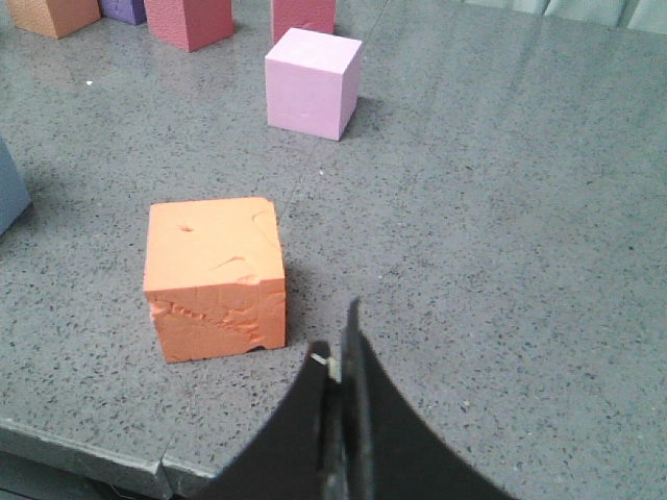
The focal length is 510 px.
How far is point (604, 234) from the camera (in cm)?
36.4
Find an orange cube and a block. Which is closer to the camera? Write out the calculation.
Orange cube: at (52, 18), depth ≈ 50.5 cm
Block: at (214, 273), depth ≈ 23.8 cm
Compare the depths: 23.8 < 50.5
Answer: block
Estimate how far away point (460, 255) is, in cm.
34.0
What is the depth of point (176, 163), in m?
0.390
